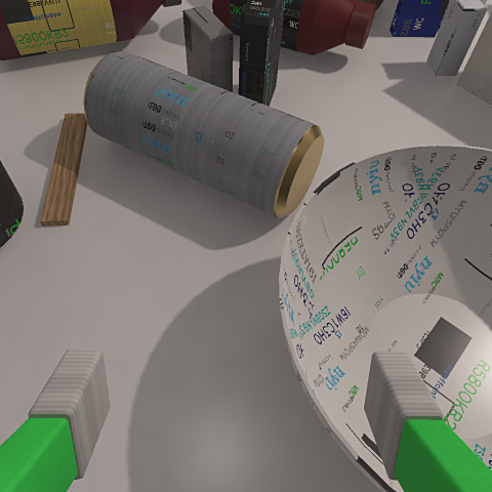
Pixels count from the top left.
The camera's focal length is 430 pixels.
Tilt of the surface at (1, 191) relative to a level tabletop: 90°
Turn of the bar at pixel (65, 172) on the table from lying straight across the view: 85°
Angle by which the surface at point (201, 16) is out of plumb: 90°
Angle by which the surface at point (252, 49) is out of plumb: 0°
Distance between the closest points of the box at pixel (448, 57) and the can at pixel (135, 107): 15.8 centimetres
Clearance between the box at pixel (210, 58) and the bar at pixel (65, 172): 7.2 centimetres
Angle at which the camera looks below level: 54°
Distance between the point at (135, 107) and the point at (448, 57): 24.2 centimetres
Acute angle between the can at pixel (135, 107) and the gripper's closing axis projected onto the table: 30°
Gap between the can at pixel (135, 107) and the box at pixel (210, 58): 0.9 centimetres
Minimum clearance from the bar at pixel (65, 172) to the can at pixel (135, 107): 1.4 centimetres
